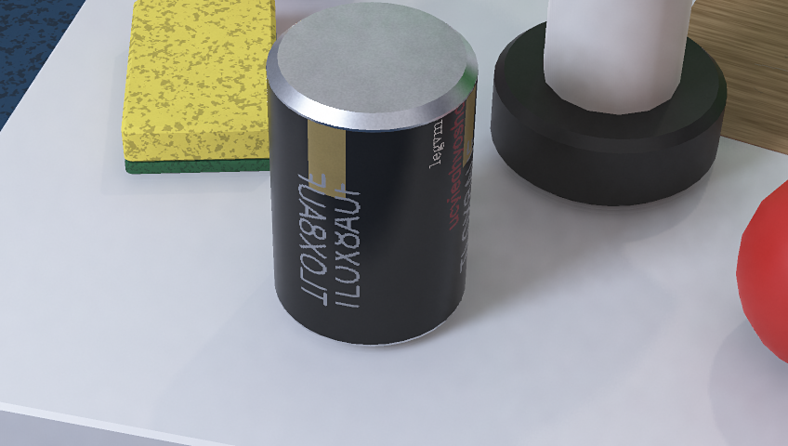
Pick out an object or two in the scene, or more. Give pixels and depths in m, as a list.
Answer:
- sponge (198, 86): 0.728 m

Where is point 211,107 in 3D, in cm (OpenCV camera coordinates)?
(-7.6, -4.8, 71.8)

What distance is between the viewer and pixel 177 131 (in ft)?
2.322

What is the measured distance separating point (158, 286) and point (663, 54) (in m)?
0.219

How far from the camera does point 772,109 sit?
0.762 meters

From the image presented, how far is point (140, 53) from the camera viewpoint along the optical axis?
0.746m

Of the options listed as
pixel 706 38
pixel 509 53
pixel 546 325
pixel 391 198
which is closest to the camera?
pixel 391 198

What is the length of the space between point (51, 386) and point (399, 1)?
283mm

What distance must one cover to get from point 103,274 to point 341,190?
0.423ft

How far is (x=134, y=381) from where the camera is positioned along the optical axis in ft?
2.075

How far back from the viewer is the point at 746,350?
0.650 metres

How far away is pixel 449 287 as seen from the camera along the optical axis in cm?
64.3

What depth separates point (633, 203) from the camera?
0.705 metres

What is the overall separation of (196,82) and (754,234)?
0.815ft

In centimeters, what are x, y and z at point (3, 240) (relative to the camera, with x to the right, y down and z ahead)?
(-15.6, 0.7, 69.0)

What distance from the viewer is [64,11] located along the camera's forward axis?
2284 millimetres

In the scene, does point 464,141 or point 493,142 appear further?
point 493,142

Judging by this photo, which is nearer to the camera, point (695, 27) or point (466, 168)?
point (466, 168)
